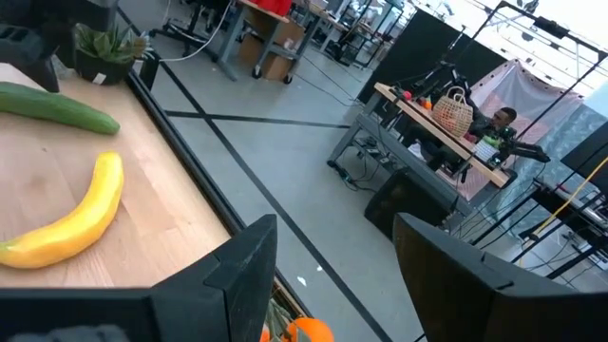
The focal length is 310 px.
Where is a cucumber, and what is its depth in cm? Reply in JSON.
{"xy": [26, 101], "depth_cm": 39.1}
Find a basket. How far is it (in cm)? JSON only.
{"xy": [452, 112], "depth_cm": 235.5}
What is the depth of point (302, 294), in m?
1.539
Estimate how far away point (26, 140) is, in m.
0.379
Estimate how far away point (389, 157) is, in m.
2.857
